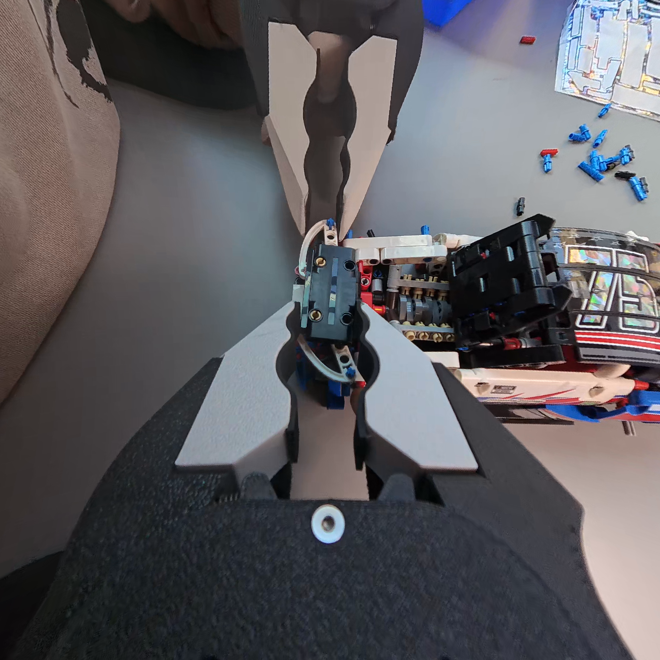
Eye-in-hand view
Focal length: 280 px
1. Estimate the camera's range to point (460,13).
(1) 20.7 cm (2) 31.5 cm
(2)
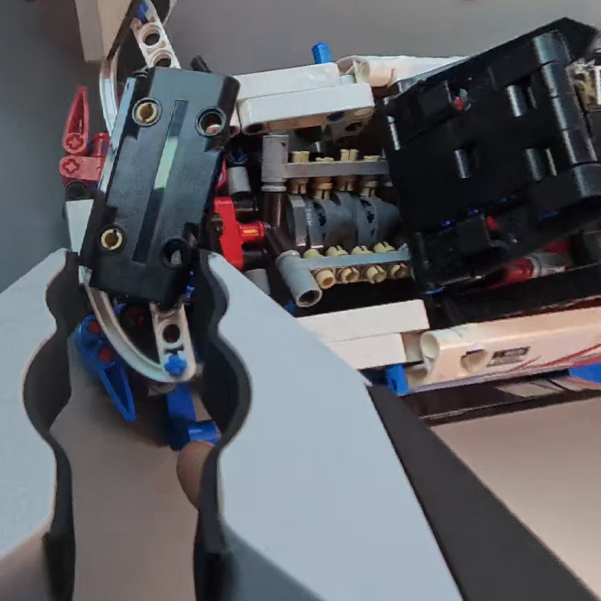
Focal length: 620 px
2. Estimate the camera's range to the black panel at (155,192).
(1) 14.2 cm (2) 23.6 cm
(1)
